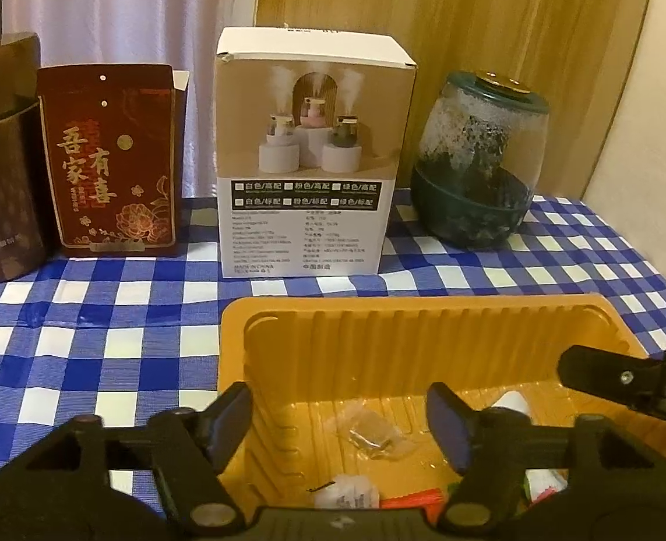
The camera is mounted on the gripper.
Q1. Could you estimate how far point column 43, row 188 is from the camera?
A1. 12.1 inches

Q2. Depth to point column 280, row 276, please.
A2. 14.3 inches

Q3. Give the depth of point column 50, row 233 relative to the camera.
A3. 13.0 inches

Q4. how far is point column 38, row 392 from point column 50, row 233 in real life
A4. 6.4 inches

